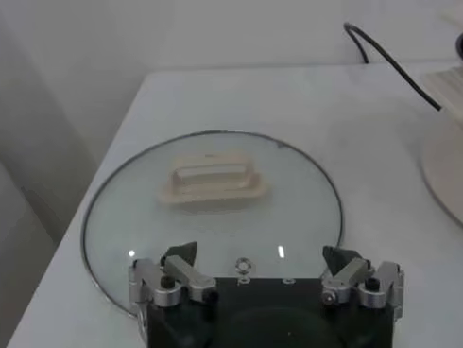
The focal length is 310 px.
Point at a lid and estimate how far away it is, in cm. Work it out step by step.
Location: (220, 188)
Edges: (82, 234), (335, 191)
Size in the image = √((335 − 82)² + (234 − 191)²) = 257 px
Real size ≈ 27.8 cm
Depth = focal length × real size / size in the image = 310 × 27.8 / 257 = 33.5 cm
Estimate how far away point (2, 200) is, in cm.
58.4
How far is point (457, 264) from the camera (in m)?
0.290
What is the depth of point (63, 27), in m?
0.560
